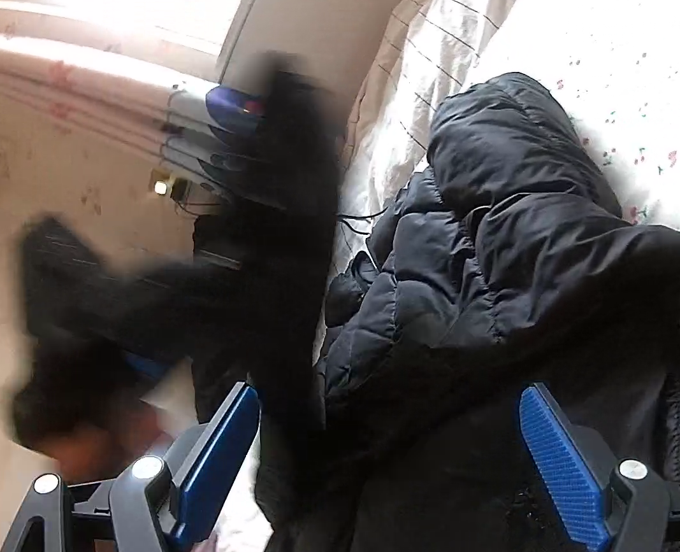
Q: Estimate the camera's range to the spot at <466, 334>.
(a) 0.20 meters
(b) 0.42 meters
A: a
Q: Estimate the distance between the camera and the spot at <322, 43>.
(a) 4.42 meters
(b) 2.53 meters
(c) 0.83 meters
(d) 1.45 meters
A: c
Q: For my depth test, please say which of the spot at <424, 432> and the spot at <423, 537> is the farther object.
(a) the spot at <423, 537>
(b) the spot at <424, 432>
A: b
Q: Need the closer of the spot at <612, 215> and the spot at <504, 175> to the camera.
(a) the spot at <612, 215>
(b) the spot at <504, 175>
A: a
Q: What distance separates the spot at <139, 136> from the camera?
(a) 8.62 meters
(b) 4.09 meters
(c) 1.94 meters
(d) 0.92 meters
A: d
